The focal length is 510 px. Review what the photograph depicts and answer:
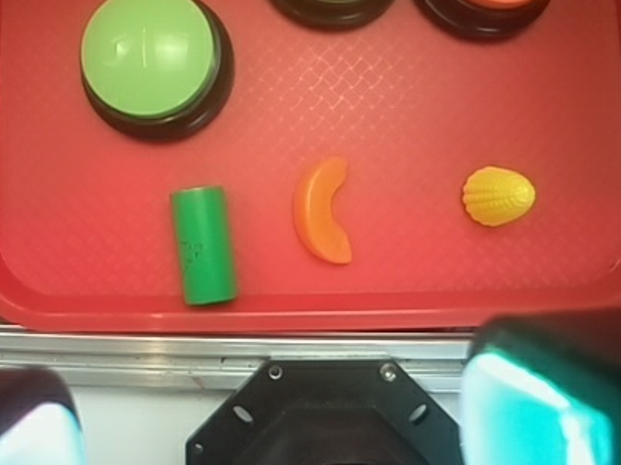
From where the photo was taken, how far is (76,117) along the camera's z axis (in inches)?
11.02

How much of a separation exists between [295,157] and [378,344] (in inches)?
4.45

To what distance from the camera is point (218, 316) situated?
27.7 cm

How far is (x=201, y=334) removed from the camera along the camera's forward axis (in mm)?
283

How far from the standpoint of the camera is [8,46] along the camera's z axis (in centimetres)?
27.7

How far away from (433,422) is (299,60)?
0.692 feet

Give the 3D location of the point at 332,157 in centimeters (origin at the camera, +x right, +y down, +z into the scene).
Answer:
(1.2, -4.2, 28.6)

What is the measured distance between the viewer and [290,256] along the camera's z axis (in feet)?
0.95

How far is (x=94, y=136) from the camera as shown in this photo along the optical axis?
0.28 metres

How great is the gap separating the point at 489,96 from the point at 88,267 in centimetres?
25.2

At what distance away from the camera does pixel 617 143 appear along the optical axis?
306 mm

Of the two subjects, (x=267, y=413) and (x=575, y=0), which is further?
(x=575, y=0)

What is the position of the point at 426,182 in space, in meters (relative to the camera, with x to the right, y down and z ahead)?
(0.066, -0.029, 0.295)

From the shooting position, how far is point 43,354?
0.904 ft

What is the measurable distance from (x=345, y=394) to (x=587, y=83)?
231 mm

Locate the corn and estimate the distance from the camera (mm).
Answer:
(496,196), 272 mm
